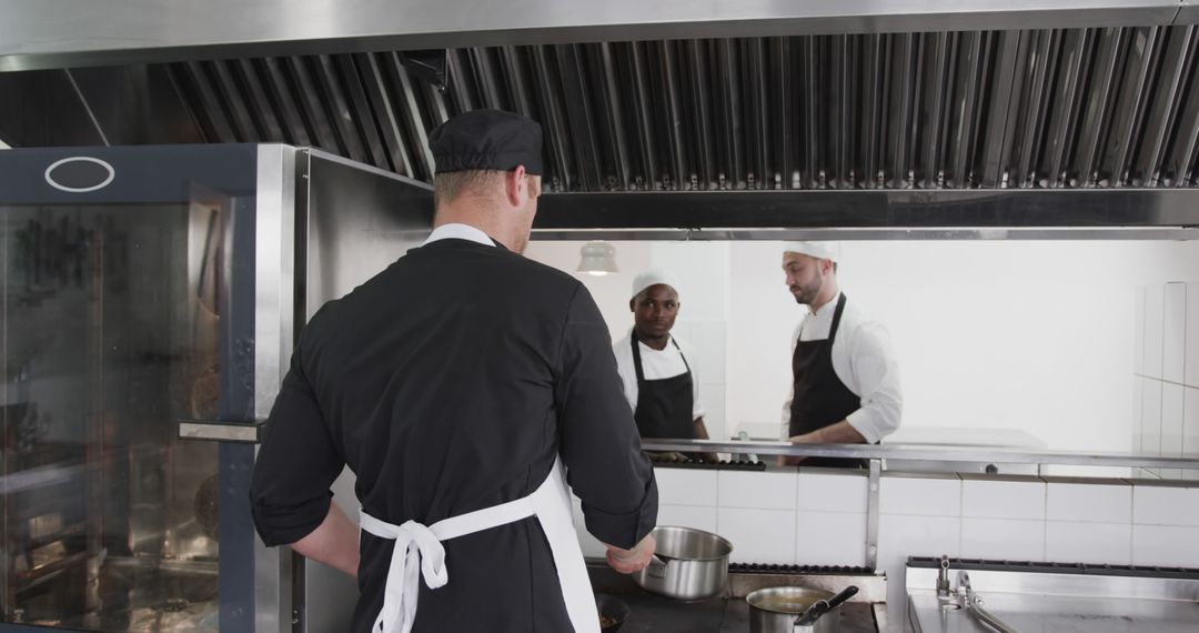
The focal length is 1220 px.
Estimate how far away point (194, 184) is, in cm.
338.5
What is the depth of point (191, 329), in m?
3.464
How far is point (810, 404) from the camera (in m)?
4.250
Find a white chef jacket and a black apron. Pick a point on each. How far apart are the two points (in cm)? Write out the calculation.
White chef jacket: pixel (856, 368), depth: about 422.7 cm
Black apron: pixel (820, 391), depth: about 424.7 cm
Gap in the image plane: about 14.5 cm
Depth gap = 424.7 - 422.7 = 2.0 cm
Total distance = sqrt(gap in the image plane^2 + depth gap^2) = sqrt(14.5^2 + 2.0^2) = 14.6 cm
